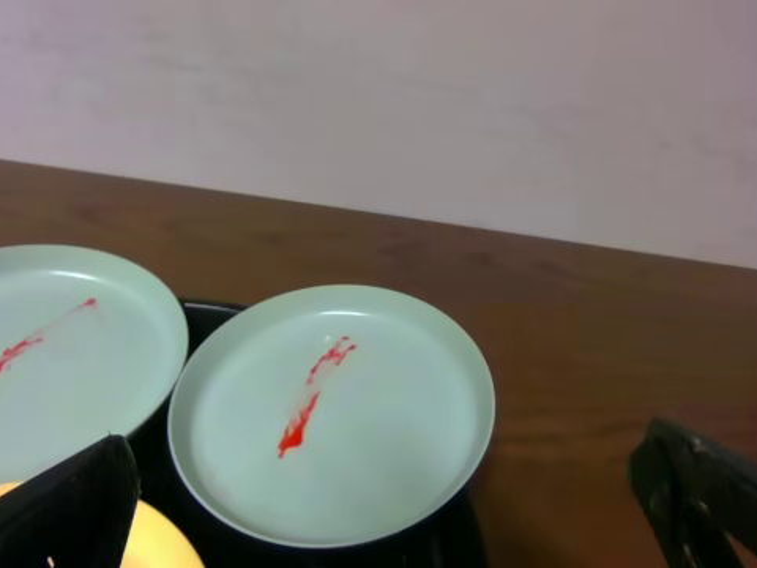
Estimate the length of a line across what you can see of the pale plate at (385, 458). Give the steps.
True size ≈ 17.6 cm
Edges: (169, 416), (492, 416)
Size in the image = 492 − 169 = 323 px
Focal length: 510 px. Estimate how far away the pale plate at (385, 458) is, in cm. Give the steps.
Depth = focal length × true size ÷ size in the image = 510 × 17.6 ÷ 323 = 27.8 cm
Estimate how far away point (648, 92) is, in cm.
52.0
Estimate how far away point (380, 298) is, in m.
0.360
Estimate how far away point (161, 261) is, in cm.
45.7
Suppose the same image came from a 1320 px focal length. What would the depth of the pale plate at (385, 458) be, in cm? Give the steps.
Depth = focal length × true size ÷ size in the image = 1320 × 17.6 ÷ 323 = 71.9 cm
